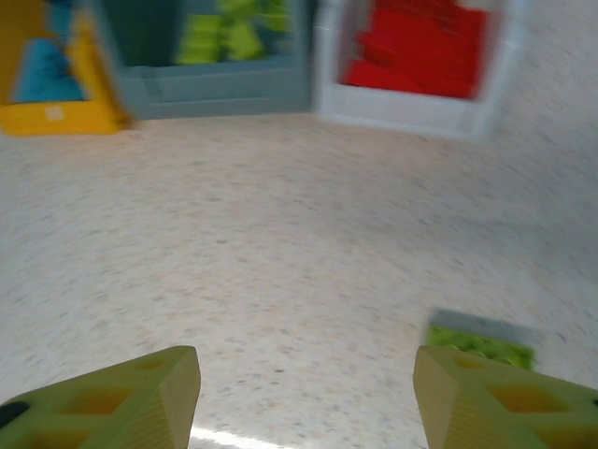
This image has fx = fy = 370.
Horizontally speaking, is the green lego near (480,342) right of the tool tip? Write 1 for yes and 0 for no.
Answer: 1
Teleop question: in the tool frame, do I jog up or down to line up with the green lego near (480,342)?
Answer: down
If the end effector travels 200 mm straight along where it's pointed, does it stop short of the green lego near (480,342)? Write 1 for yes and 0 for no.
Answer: 0
